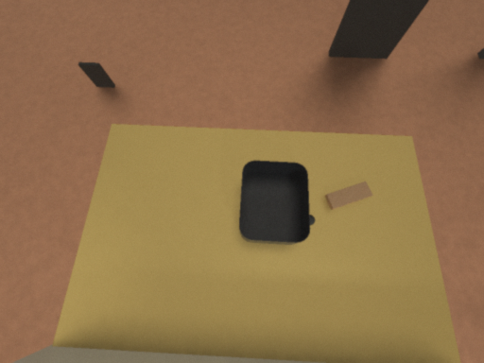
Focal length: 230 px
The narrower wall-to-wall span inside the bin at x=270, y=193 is 23.8 cm.
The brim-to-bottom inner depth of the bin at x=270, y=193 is 12.1 cm.
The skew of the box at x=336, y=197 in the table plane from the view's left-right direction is 18 deg.
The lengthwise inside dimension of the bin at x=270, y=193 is 28.7 cm.
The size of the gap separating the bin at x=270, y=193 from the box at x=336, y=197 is 9.8 cm.
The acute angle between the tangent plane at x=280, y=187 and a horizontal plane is 0 deg.
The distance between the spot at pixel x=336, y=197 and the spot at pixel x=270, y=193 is 25.8 cm.
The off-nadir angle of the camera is 19 deg.
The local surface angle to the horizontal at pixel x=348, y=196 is 0 deg.
